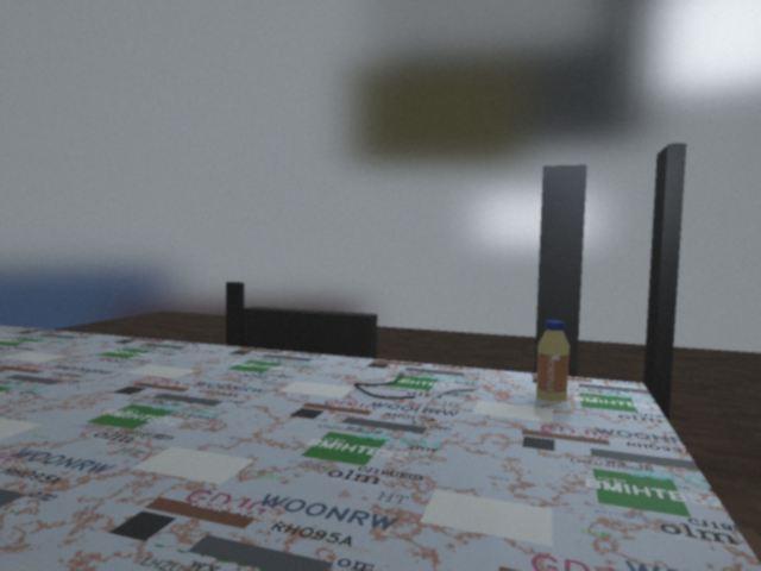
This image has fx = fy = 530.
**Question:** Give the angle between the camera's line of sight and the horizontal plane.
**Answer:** About 5 degrees.

